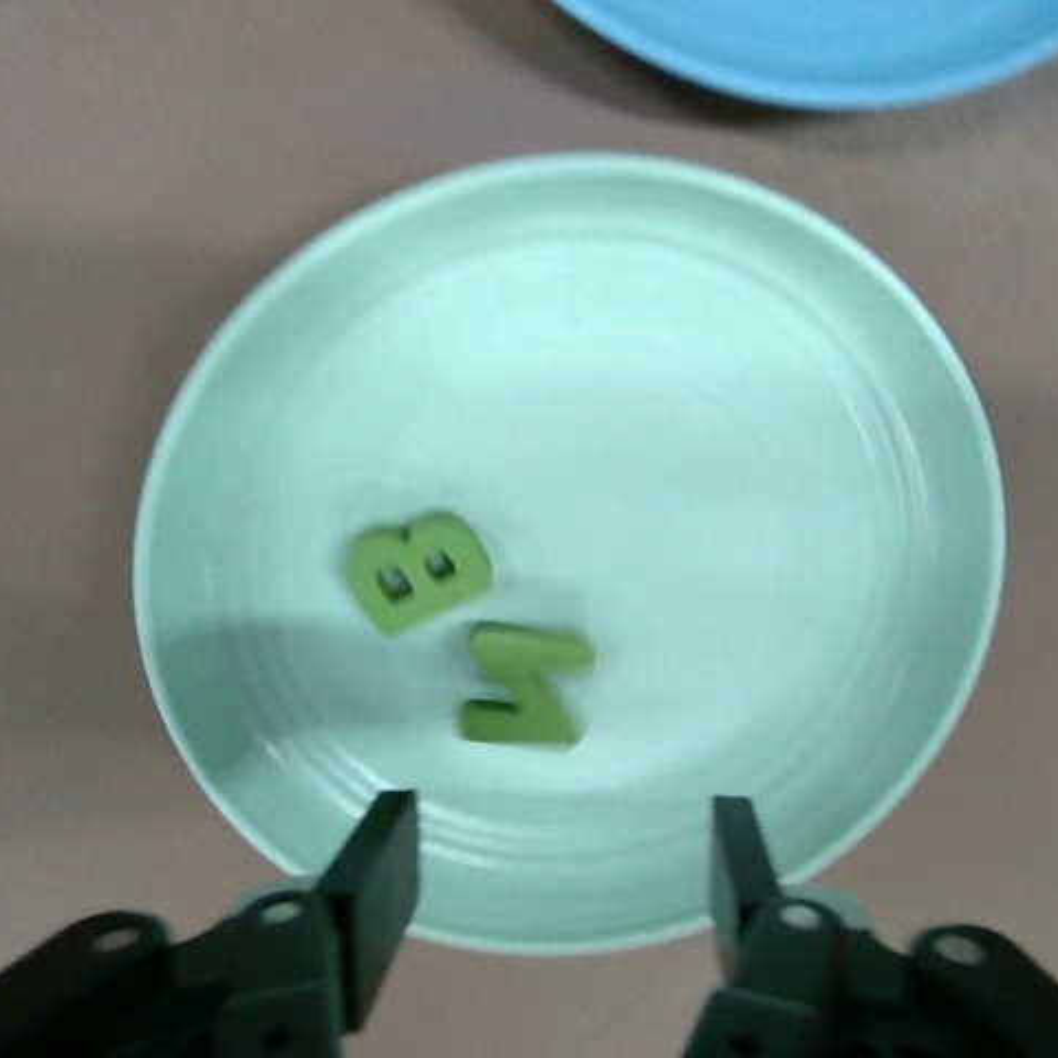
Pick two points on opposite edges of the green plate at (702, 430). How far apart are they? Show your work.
Actual span: about 19.1 cm
Edges: (174, 740), (959, 363)
Apparent span = sqrt((959 - 174)^2 + (740 - 363)^2) = 871 px
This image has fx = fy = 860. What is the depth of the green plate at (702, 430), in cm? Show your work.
Depth = focal length * actual span / apparent span = 860 * 19.1 / 871 = 18.9 cm
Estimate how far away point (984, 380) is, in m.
0.216
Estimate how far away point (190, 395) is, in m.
0.163
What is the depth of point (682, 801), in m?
0.236
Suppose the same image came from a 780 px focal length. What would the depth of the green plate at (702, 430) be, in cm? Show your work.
Depth = focal length * actual span / apparent span = 780 * 19.1 / 871 = 17.1 cm
